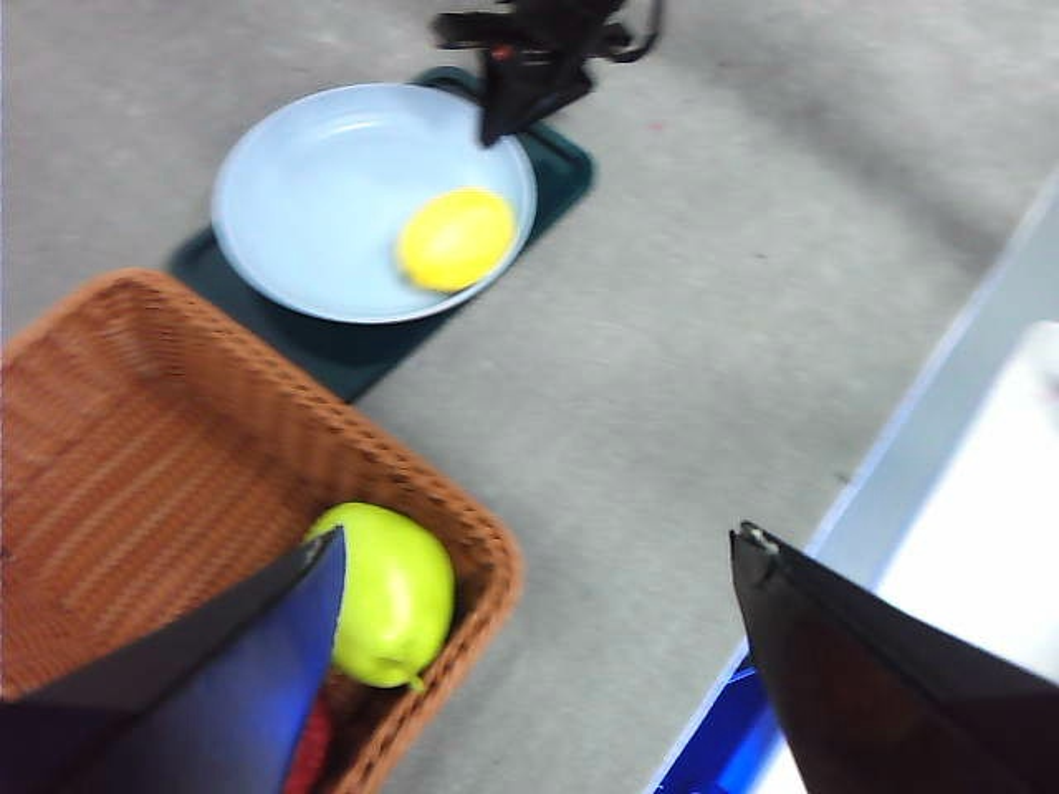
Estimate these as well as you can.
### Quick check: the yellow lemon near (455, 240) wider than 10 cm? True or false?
false

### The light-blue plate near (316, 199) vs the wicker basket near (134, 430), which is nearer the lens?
the wicker basket

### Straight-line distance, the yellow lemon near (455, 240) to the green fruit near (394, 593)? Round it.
23 cm

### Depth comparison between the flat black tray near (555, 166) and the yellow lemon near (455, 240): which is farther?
the flat black tray

